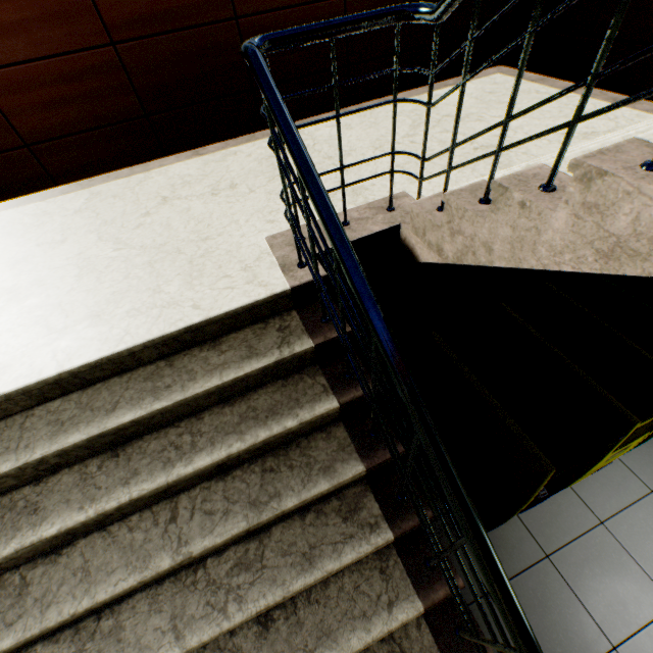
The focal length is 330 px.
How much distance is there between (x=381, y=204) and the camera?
2.23m

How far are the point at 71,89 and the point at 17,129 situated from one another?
0.56 metres

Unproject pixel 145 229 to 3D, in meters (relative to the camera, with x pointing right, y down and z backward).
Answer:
(-1.31, -0.71, -2.37)

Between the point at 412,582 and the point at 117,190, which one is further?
the point at 117,190

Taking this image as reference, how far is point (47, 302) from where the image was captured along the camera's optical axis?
1.94 meters

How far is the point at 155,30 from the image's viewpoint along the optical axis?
8.53 ft

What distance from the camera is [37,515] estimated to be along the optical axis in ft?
4.92

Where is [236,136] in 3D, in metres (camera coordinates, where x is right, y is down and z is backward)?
(-0.92, -1.94, -3.33)

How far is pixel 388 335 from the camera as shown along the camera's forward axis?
100cm

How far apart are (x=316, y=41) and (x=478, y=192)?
97 centimetres

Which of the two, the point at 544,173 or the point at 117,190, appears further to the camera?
the point at 117,190

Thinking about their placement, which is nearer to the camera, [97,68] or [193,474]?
[193,474]

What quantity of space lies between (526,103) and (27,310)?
4.32 m

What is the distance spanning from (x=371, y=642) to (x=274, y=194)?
2.71 metres

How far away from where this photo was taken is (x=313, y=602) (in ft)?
5.25

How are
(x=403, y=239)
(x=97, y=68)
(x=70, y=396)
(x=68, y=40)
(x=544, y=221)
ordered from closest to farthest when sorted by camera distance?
(x=544, y=221) → (x=70, y=396) → (x=403, y=239) → (x=68, y=40) → (x=97, y=68)

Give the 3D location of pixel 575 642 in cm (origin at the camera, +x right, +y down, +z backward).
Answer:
(154, 195, -202)

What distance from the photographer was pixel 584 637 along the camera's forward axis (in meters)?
2.03

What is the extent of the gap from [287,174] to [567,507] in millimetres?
3029

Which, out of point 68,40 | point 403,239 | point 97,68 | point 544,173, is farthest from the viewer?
point 97,68

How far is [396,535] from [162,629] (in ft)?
3.72

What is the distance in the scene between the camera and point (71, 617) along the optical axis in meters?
1.39

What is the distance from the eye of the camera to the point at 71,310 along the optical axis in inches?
73.5
